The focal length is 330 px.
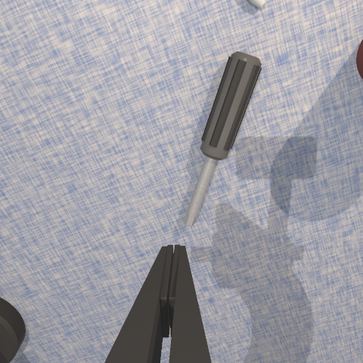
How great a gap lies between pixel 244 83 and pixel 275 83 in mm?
37

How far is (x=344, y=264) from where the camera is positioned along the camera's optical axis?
311 millimetres

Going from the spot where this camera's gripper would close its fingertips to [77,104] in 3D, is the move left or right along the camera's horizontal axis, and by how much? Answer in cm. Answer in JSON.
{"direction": "left", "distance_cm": 7.8}

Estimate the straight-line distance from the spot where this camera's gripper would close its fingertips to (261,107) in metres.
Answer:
0.166

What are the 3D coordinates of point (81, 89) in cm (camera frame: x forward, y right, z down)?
(25.1, -7.6, -7.0)

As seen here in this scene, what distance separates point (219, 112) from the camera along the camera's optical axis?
9.31 inches

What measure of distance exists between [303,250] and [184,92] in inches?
7.27

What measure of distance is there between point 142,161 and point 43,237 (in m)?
0.117

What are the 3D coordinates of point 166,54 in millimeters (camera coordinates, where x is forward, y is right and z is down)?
(242, -11, -95)

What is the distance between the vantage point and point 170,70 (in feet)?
0.807

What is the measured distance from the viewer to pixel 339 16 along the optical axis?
232mm

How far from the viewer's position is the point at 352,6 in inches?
9.03

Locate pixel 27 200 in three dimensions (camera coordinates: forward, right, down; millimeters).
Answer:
(286, -133, 16)

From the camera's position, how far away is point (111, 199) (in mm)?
285

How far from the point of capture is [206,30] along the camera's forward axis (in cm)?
23.6

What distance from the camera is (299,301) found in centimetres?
32.7

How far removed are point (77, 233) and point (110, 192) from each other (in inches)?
2.10

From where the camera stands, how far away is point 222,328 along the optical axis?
1.117 ft

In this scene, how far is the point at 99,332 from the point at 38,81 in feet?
0.825

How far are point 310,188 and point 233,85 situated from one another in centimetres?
11.9
